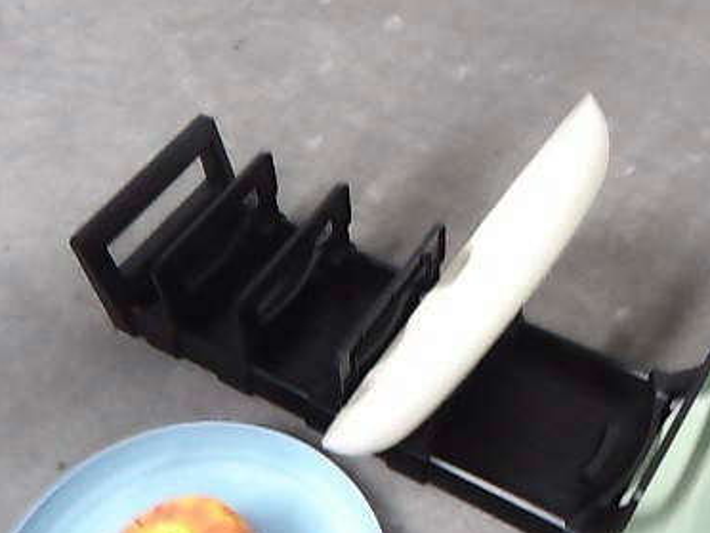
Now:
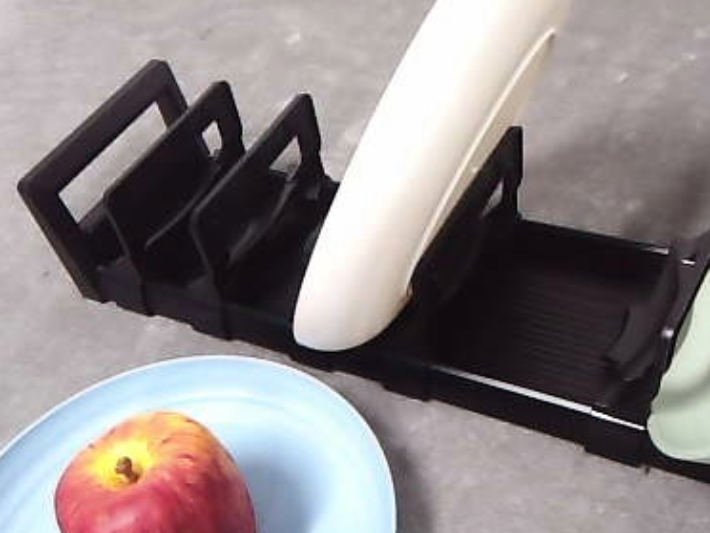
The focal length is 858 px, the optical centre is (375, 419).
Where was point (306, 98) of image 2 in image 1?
[344, 186]
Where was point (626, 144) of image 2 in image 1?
[625, 245]
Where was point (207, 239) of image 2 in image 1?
[244, 318]
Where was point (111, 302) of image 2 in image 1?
[141, 338]
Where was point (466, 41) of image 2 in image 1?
[509, 276]
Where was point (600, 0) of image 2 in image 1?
[620, 78]
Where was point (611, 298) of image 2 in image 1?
[593, 408]
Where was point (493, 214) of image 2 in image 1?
hidden
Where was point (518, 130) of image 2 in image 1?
hidden
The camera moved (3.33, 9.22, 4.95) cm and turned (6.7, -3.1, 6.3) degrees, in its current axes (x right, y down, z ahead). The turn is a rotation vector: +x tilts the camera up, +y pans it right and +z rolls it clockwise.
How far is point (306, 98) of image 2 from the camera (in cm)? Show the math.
Match in image 1: (344, 186)
Lens distortion: small
Corrected for the turn = (344, 186) rotated by (-6.7, 3.1, -6.3) degrees = (371, 293)
Shift in y = 293 - 98 = 195 px
Pixels from centre = 293 - 419 = -126 px
Depth = (focal length * move down - pixels from centre * move ahead) / shift = (858 * 9.22 - (-126) * 4.95) / 195 = (7910.76 - (-623.7)) / 195 = 8534.46 / 195 = 43.8 cm
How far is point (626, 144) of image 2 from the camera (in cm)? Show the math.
Match in image 1: (625, 245)
Lens distortion: small
Corrected for the turn = (625, 245) rotated by (-6.7, 3.1, -6.3) degrees = (656, 317)
Shift in y = 317 - 144 = 173 px
Pixels from centre = 317 - 419 = -102 px
Depth = (focal length * move down - pixels from centre * move ahead) / shift = (858 * 9.22 - (-102) * 4.95) / 173 = (7910.76 - (-504.9)) / 173 = 8415.66 / 173 = 48.6 cm
